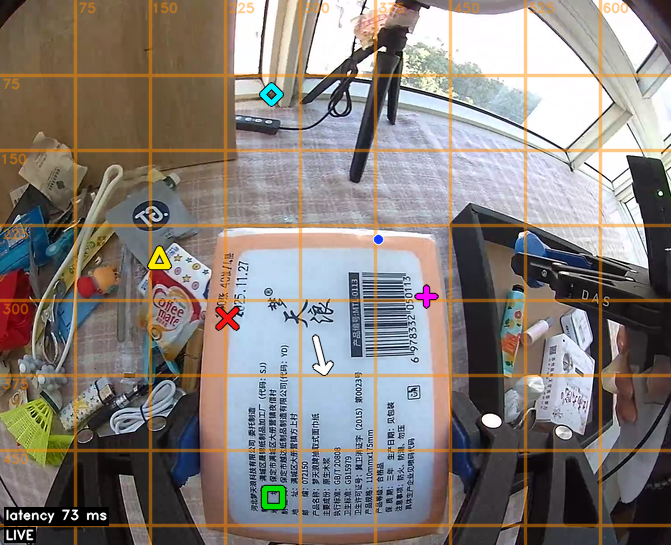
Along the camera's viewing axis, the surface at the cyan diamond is 13 inches out.
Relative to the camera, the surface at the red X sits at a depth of 3 inches.
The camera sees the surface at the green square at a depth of 2 inches.
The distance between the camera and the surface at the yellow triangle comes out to 8 inches.
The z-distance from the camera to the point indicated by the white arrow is 3 inches.
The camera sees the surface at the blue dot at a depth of 4 inches.
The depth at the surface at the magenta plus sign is 3 inches.
